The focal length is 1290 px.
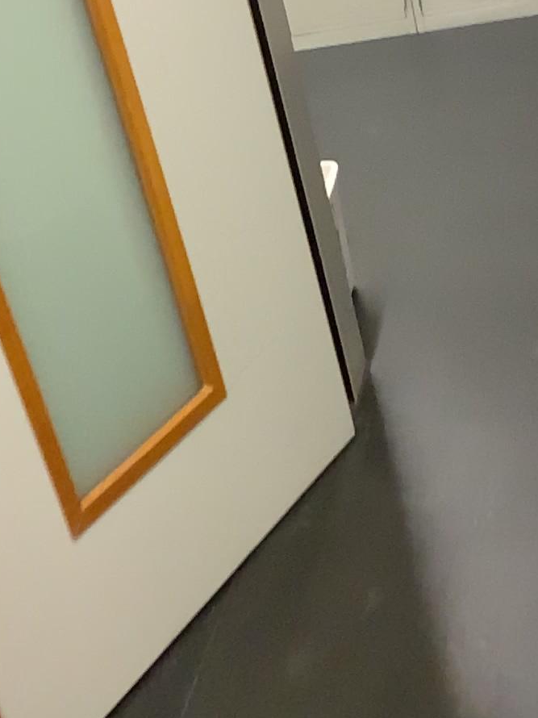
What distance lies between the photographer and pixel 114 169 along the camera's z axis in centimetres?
195

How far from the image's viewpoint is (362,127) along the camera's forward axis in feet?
13.1

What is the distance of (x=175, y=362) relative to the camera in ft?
6.96

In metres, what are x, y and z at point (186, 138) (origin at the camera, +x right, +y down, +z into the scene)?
(-0.13, -0.35, 2.04)

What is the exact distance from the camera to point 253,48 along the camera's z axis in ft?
7.17

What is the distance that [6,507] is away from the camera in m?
1.84

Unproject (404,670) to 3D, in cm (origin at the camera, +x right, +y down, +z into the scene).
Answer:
(20, 46, 197)

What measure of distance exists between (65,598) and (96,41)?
2.68ft

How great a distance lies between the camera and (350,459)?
2476 mm

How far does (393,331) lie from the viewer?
9.38 ft

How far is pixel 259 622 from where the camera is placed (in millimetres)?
2150

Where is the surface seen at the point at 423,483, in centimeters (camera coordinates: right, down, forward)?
(28, 22, 236)

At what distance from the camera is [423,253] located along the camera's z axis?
3161 millimetres

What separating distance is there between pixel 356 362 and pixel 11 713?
110 cm
